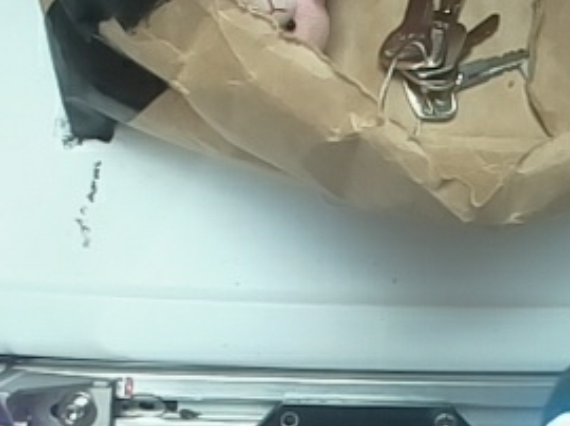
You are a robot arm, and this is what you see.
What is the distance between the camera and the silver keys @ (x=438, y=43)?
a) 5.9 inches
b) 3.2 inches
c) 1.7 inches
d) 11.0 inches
d) 11.0 inches
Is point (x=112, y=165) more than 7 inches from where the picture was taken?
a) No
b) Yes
b) Yes
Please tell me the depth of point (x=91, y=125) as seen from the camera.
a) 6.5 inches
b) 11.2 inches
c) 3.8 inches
b) 11.2 inches
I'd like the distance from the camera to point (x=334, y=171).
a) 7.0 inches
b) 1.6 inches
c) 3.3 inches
a) 7.0 inches
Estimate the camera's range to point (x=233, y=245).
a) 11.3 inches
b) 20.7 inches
a) 11.3 inches
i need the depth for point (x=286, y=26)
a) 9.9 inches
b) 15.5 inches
a) 9.9 inches
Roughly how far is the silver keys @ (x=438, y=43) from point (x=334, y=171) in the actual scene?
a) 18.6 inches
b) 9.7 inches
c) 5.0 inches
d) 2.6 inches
c) 5.0 inches
